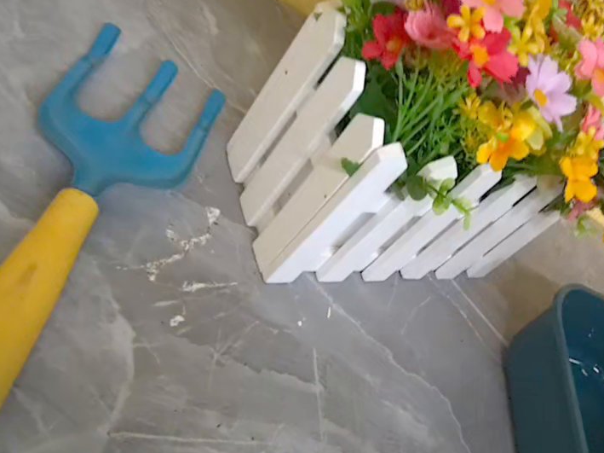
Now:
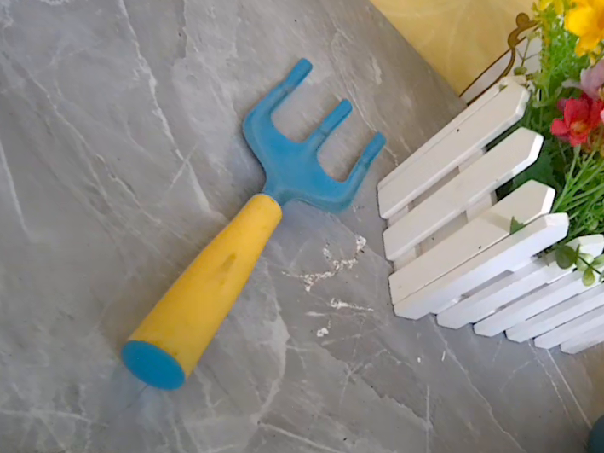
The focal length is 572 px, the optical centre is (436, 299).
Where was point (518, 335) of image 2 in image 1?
[414, 272]
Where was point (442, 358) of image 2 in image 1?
[328, 315]
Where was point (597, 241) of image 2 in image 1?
[448, 163]
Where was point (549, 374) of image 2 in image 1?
[455, 303]
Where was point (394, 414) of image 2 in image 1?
[275, 386]
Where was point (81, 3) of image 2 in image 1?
out of view
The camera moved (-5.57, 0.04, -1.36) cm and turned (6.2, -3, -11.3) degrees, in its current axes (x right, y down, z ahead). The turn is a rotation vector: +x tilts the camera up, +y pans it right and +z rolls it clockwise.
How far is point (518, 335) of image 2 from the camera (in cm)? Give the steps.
Match in image 1: (414, 272)
Lens distortion: small
Corrected for the turn = (414, 272) rotated by (-6.2, 3, 11.3) degrees = (443, 333)
Parallax in x = 443 - 518 = -75 px
Pixels from centre = 443 - 436 = 7 px
Depth = (focal length * move right - pixels from centre * move ahead) / parallax = (572 * (-5.57) - 7 * (-1.36)) / (-75) = (-3186.04 - (-9.52)) / (-75) = -3176.52 / (-75) = 42.4 cm
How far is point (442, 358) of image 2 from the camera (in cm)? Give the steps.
Match in image 1: (328, 315)
Lens distortion: small
Corrected for the turn = (328, 315) rotated by (-6.2, 3, 11.3) degrees = (351, 358)
Parallax in x = 351 - 442 = -91 px
Pixels from centre = 351 - 436 = -85 px
Depth = (focal length * move right - pixels from centre * move ahead) / parallax = (572 * (-5.57) - (-85) * (-1.36)) / (-91) = (-3186.04 - 115.6) / (-91) = -3301.64 / (-91) = 36.3 cm
